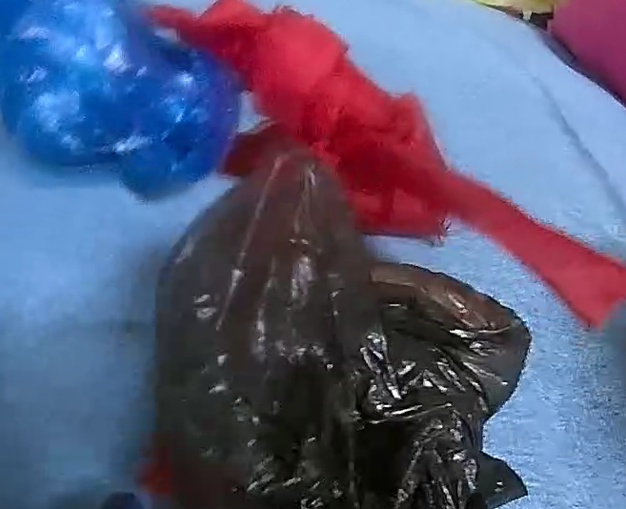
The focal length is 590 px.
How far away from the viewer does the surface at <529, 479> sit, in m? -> That's 0.155 metres.
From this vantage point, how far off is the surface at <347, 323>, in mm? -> 106 millimetres, roughly.
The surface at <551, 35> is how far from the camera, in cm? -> Maybe 70.4 centimetres.
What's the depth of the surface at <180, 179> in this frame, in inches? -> Roughly 7.9 inches.
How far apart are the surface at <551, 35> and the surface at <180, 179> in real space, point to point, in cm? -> It's about 67.9 centimetres.
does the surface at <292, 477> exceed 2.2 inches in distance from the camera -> yes
